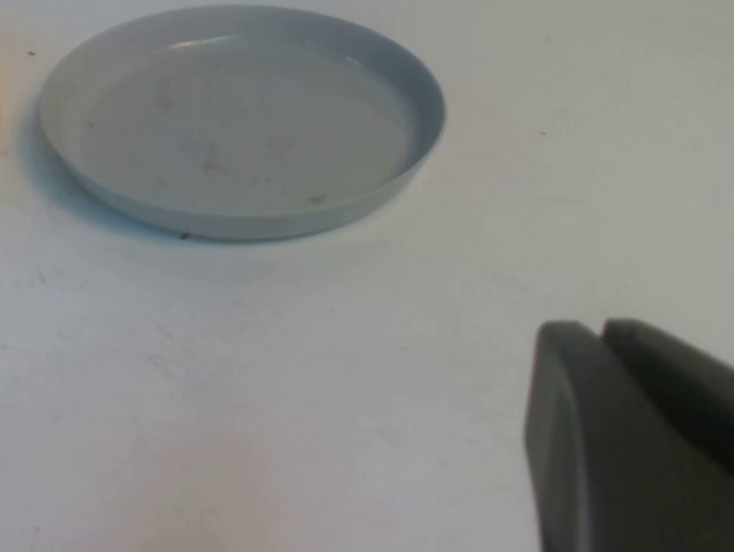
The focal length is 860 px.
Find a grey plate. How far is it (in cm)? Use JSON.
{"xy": [217, 122], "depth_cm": 42.8}
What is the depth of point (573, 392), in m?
0.095
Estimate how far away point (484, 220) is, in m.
0.381
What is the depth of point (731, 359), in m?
0.321
